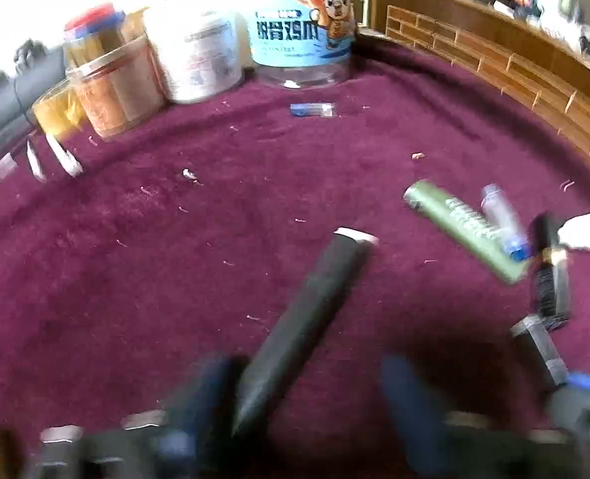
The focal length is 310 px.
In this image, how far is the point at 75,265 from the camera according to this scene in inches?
6.15

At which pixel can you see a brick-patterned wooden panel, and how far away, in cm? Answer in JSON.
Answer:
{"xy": [526, 89], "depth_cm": 56.4}

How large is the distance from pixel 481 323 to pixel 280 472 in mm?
113

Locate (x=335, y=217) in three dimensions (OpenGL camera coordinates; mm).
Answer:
(22, 12, -166)

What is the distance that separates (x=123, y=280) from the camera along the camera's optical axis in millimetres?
148

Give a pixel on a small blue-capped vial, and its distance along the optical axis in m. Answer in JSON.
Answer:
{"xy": [312, 109], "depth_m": 0.232}

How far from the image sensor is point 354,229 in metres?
0.160

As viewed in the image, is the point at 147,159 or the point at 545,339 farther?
the point at 147,159

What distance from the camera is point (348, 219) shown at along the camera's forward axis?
0.165 m

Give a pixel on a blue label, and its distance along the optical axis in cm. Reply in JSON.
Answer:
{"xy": [302, 28], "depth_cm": 21.8}

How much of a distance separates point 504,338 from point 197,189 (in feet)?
0.634

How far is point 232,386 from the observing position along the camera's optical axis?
101mm

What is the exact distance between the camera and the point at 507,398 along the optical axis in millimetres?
100

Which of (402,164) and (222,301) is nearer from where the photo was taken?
(222,301)

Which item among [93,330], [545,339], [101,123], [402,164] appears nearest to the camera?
[545,339]

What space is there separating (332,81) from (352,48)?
7.6 centimetres

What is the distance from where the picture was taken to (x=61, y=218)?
18.4 centimetres

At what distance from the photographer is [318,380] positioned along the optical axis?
114 millimetres

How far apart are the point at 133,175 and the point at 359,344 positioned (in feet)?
0.630

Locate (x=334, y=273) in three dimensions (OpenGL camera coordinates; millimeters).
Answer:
(17, -15, -131)
